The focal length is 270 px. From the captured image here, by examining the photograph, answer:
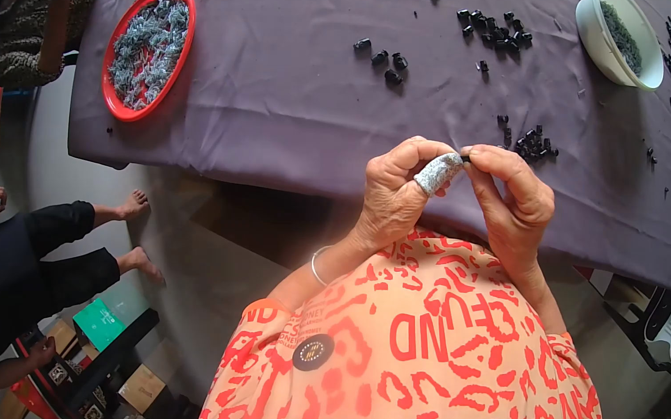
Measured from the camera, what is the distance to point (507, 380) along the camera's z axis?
134 millimetres

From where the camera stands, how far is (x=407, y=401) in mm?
137

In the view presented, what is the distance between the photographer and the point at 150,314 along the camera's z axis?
1126mm

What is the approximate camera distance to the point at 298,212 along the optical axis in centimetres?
60.3

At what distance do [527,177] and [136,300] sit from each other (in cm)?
210.0

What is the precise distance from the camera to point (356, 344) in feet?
0.592

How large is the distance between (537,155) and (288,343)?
35.6 cm

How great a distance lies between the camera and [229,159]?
35.0 cm

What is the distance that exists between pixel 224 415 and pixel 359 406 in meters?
0.103

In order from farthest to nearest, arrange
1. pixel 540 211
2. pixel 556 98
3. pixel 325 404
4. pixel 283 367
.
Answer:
1. pixel 556 98
2. pixel 283 367
3. pixel 540 211
4. pixel 325 404

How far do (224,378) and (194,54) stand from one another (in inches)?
16.19

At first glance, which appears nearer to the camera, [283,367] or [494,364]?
[494,364]

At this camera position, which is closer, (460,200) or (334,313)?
(334,313)

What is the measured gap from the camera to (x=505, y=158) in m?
0.183

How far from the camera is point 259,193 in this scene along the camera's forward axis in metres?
0.632

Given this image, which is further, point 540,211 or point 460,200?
point 460,200

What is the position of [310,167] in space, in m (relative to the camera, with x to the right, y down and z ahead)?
(-0.030, -0.052, 0.333)

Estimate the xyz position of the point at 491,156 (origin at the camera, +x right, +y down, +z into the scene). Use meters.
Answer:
(0.124, -0.046, 0.190)

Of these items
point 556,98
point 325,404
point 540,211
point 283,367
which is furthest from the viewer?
point 556,98

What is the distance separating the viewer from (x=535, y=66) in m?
0.240

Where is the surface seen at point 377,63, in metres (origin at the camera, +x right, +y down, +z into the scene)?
(0.048, -0.173, 0.285)

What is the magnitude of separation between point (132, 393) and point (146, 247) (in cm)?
114.2

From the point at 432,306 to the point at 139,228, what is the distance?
4.298ft
